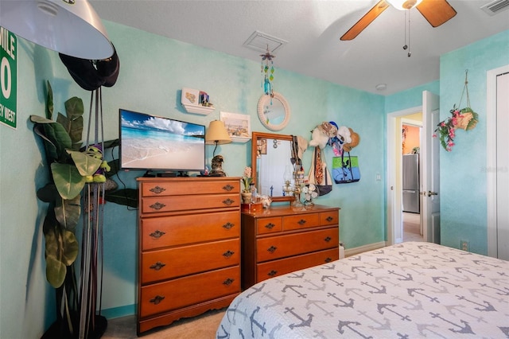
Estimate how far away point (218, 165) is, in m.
2.289
